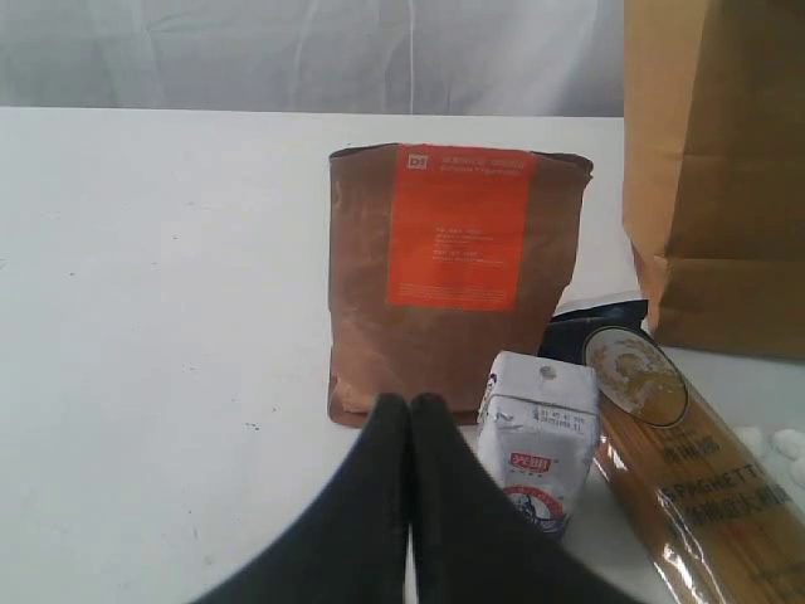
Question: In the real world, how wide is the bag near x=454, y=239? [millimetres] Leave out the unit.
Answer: 119

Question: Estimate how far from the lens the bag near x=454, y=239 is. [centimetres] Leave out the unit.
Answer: 30.2

